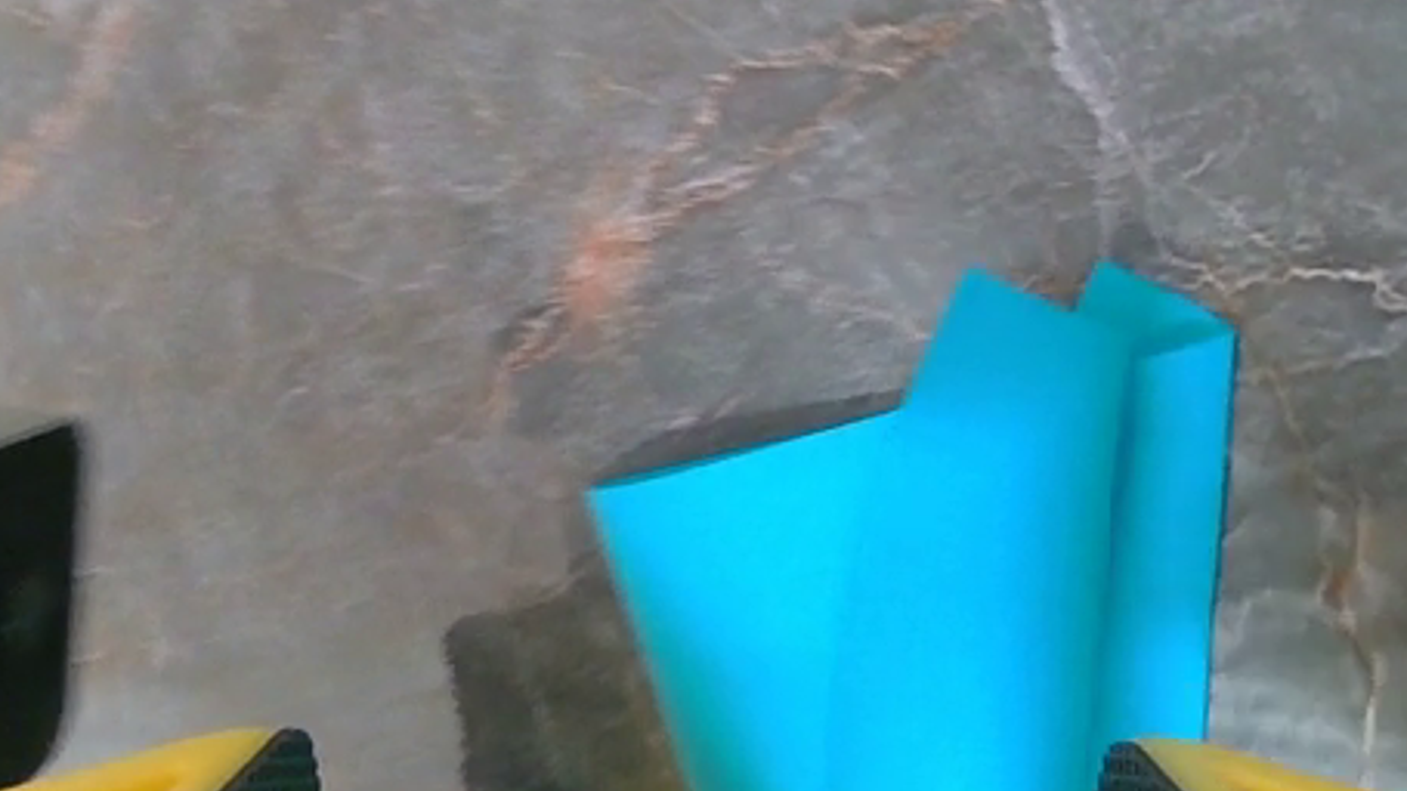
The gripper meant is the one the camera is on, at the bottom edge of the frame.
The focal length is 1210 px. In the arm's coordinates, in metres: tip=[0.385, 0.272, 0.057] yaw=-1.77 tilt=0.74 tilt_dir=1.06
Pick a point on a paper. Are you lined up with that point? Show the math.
Paper: pixel (1000, 622)
Spot straight below the gripper: (910, 644)
Error right in the image ≈ 0.009 m
Error up in the image ≈ 0.005 m
Image right, in the arm's axes = (cos(yaw), sin(yaw)) = (cos(-1.77), sin(-1.77)) = (-0.198, -0.980)
Image up, in the arm's axes = (-sin(yaw), cos(yaw)) = (0.980, -0.198)
Move = error right × image right + error up × image up = 0.009 × (-0.198, -0.980) + 0.005 × (0.980, -0.198) = (0.003, -0.010) m
New position = tip + move = (0.385, 0.272) + (0.003, -0.010) = (0.388, 0.262) m
Length of the move = √(0.003² + (-0.010)²) = 0.010 m
Lined up (within 0.02 m)? 0.010 < 0.02, so yes
